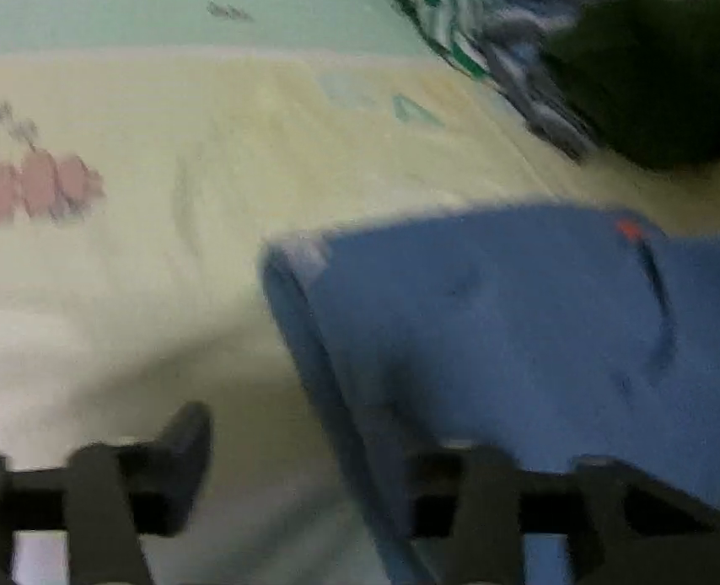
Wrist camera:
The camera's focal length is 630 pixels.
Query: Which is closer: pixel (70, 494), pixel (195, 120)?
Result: That would be pixel (70, 494).
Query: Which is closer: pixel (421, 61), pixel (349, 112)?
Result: That would be pixel (349, 112).
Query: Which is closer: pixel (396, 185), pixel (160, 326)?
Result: That would be pixel (160, 326).
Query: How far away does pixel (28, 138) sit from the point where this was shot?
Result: That's 12.0 in.
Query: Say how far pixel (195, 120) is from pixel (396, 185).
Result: That's roughly 4.9 in.
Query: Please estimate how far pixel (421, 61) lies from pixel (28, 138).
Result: About 12.2 in, straight-line.
